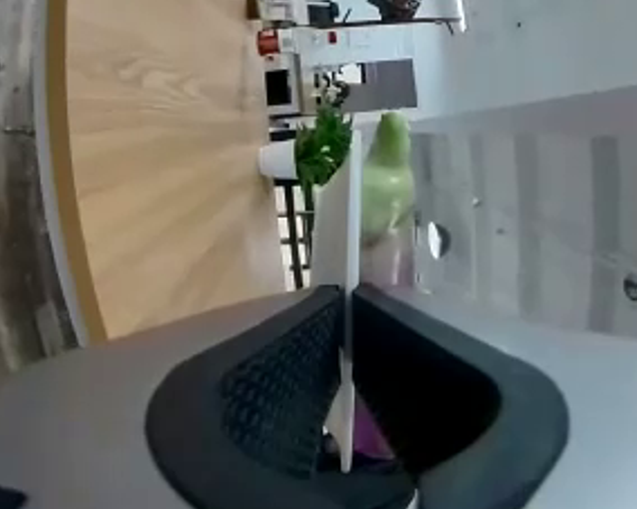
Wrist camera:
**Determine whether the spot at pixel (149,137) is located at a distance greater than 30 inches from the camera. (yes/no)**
No

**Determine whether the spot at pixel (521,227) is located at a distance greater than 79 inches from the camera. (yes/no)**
Yes

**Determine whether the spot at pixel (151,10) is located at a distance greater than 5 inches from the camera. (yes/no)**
Yes

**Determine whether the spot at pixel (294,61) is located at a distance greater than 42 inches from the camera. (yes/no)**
Yes

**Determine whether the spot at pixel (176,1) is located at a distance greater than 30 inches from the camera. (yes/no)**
No

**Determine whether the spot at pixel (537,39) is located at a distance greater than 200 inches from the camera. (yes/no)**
No

